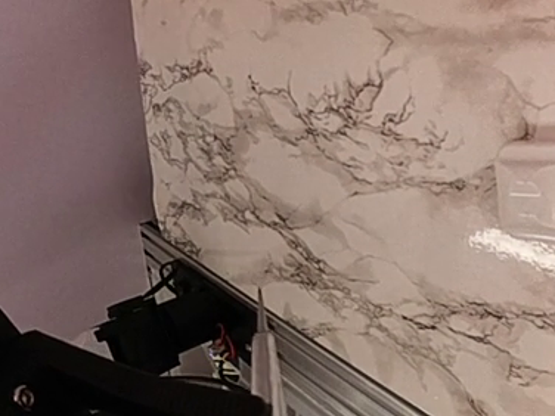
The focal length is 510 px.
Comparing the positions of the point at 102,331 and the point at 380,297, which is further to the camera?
the point at 102,331

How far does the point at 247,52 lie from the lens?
414 millimetres

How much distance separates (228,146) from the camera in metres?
0.479

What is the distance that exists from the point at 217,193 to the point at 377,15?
27.9cm

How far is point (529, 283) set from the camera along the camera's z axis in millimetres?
255

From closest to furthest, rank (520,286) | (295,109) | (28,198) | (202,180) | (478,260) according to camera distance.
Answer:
(520,286), (478,260), (295,109), (202,180), (28,198)

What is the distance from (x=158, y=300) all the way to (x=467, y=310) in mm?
493

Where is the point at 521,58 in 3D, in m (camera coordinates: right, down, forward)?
(0.121, -0.076, 0.227)

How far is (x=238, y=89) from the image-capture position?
1.439 feet

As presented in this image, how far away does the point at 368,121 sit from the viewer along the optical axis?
32.6cm

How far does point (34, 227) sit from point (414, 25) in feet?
1.829

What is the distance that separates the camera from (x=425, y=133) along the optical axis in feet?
0.955

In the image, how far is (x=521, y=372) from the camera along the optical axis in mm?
269

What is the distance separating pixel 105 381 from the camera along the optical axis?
0.112 m

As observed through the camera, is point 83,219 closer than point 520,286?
No

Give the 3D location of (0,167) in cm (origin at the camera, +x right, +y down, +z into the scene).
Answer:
(-35.4, -5.8, 58.8)

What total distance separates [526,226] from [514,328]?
0.240ft

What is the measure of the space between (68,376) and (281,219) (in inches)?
12.90

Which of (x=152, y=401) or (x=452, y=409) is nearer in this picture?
(x=152, y=401)

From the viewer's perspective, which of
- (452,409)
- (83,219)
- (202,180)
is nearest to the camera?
(452,409)

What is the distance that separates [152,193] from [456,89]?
21.43 inches

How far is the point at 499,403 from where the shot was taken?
286mm

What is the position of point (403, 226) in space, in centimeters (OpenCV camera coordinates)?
(8.2, 1.1, 32.3)
